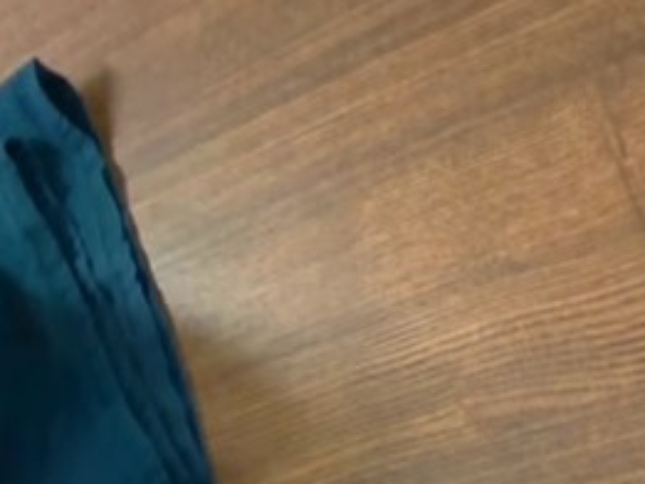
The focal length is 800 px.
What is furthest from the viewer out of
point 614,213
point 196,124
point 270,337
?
point 196,124

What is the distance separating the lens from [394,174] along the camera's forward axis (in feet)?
0.988

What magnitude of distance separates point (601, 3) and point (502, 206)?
0.257 ft

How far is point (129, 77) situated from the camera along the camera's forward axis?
369 mm

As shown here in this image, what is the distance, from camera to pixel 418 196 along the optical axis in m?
0.295

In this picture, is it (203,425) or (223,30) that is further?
(223,30)

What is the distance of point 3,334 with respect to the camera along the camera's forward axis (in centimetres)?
36.0

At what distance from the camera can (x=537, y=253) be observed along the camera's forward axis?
272 mm

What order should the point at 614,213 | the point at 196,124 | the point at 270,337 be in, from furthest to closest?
the point at 196,124
the point at 270,337
the point at 614,213

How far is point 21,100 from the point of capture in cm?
37.7

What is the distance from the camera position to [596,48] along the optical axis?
0.276m

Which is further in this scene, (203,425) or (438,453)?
(203,425)

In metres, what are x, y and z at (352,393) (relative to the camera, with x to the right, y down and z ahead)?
(0.011, 0.056, 0.291)

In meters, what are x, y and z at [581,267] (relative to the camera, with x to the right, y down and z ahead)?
(0.086, 0.009, 0.264)

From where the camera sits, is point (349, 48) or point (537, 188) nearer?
point (537, 188)

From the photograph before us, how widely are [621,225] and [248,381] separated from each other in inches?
5.87

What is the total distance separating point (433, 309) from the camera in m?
0.284

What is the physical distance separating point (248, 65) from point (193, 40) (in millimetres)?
33

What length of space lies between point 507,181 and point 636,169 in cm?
4.3

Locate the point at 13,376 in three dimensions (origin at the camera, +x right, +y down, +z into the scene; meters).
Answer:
(-0.135, 0.059, 0.354)

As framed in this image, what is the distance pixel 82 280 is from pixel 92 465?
3.11 inches

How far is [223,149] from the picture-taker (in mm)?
338

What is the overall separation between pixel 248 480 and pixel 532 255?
0.445ft
